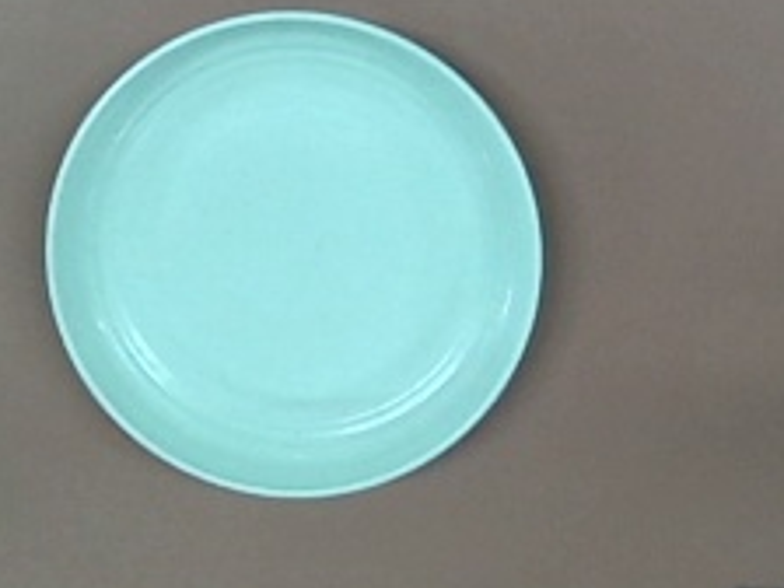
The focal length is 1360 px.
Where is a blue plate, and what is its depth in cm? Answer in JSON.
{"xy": [292, 225], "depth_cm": 55.8}
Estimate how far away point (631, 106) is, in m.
0.553
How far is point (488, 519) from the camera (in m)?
0.578
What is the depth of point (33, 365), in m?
0.575
